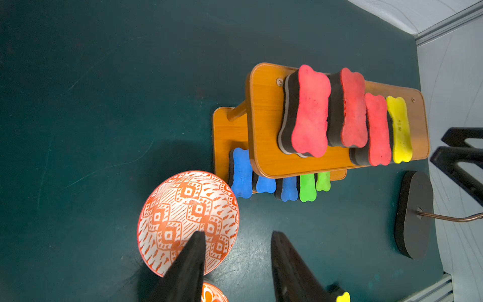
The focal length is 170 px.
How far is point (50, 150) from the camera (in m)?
0.20
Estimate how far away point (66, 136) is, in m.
0.20
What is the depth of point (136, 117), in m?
0.23
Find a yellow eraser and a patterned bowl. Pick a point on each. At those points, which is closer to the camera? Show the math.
Yellow eraser: pixel (396, 103), depth ≈ 18.6 cm
Patterned bowl: pixel (192, 203), depth ≈ 23.9 cm
Comparison: 18.6 < 23.9
Answer: yellow eraser
